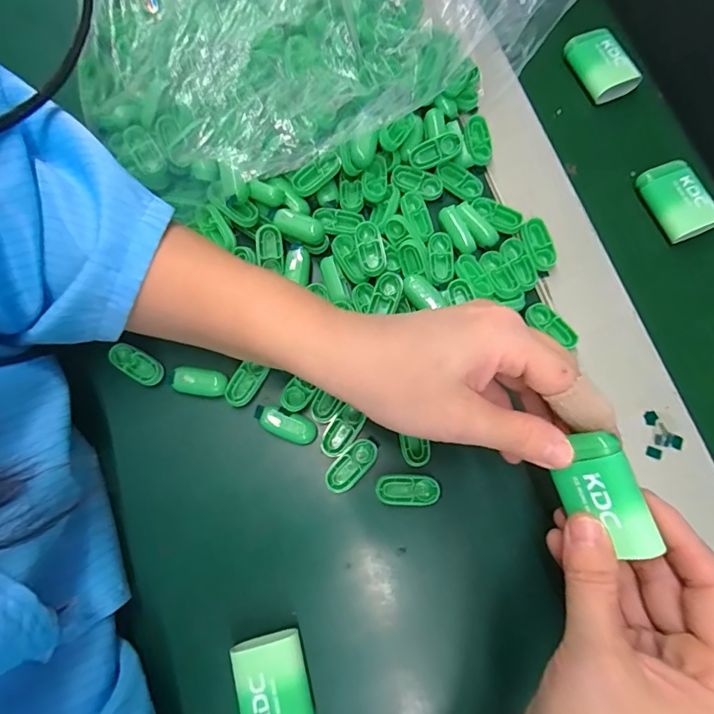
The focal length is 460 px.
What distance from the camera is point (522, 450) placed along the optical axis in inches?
7.73

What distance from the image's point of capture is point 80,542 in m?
0.229

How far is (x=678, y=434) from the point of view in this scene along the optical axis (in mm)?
261

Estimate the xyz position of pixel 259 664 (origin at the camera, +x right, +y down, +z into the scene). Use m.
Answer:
(-0.047, 0.150, 0.223)

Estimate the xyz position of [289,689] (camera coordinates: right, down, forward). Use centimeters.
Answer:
(-3.3, 16.1, 22.2)

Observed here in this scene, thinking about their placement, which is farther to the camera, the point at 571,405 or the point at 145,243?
the point at 145,243

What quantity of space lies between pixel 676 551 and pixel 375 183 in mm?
241

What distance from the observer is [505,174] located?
30.6 cm

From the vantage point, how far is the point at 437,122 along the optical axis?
30.4 cm

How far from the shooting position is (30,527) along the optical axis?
0.193m

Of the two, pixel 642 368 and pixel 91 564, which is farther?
pixel 642 368

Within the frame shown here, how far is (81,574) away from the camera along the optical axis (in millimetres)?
225

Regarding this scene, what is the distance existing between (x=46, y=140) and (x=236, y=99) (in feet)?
0.329

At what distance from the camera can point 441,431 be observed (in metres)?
0.190

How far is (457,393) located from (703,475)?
0.583ft

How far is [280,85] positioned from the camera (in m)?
0.269

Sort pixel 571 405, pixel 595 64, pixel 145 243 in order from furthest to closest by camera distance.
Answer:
pixel 595 64
pixel 145 243
pixel 571 405

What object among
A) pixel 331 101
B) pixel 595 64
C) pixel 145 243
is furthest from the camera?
pixel 595 64

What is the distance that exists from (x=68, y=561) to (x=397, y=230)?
0.248 metres

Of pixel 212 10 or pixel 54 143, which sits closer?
pixel 54 143

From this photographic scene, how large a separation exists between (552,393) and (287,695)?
0.191 meters

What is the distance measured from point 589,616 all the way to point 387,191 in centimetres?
24.2

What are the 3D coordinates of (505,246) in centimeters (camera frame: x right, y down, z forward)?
(9.2, -6.9, 28.3)
